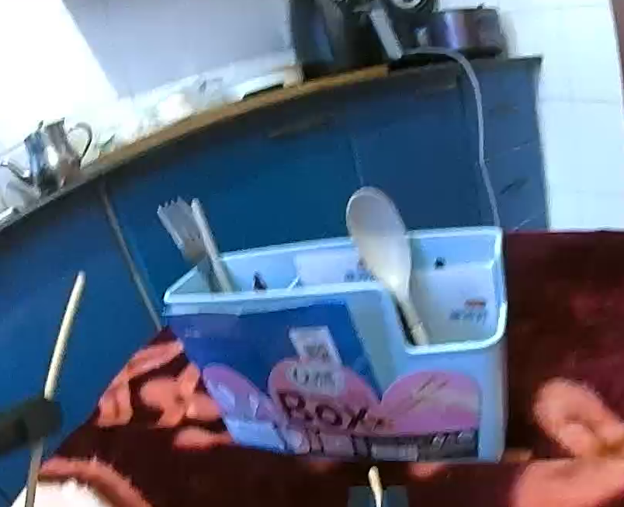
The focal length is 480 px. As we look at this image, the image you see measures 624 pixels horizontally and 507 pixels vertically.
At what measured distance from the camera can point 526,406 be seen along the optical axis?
0.881 ft

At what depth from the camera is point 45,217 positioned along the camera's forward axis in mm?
618

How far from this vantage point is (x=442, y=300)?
26.7 centimetres

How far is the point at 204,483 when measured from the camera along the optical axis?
27.3 cm

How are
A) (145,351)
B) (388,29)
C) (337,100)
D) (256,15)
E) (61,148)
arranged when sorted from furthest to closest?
1. (256,15)
2. (388,29)
3. (61,148)
4. (337,100)
5. (145,351)

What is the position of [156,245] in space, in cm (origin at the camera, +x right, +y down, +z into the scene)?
(-24.5, -2.1, 72.8)

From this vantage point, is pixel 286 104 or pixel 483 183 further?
pixel 483 183

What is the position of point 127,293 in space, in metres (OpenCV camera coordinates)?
(-0.289, 0.049, 0.709)

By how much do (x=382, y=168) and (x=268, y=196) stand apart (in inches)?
10.92

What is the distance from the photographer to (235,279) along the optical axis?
0.326 m

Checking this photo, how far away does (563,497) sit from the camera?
186 mm

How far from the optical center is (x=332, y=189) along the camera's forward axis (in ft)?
3.028

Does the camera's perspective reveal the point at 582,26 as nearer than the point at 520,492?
No

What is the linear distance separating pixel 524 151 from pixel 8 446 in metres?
1.434

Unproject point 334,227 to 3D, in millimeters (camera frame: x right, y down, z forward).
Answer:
(42, -52, 936)

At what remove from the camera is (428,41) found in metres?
1.260

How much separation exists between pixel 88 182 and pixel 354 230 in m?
0.534

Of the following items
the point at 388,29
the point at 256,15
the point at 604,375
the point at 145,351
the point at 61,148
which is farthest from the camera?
the point at 256,15

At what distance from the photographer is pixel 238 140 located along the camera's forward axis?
79.0 centimetres

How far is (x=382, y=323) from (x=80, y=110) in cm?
113.0

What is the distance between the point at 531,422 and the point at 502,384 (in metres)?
0.063

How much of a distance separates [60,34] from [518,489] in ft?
4.262

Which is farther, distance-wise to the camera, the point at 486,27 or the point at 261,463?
the point at 486,27
